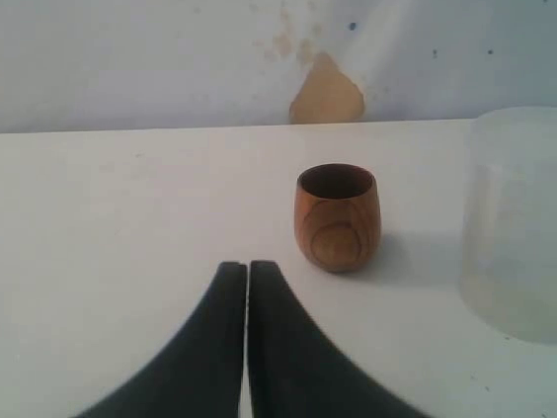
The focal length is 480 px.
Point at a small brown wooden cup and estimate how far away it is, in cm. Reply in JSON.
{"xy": [338, 215], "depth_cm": 38.8}
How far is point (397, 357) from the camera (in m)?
0.340
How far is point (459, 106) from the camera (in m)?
0.732
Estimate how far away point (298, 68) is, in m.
0.743
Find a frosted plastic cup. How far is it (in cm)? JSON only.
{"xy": [510, 235], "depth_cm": 44.7}
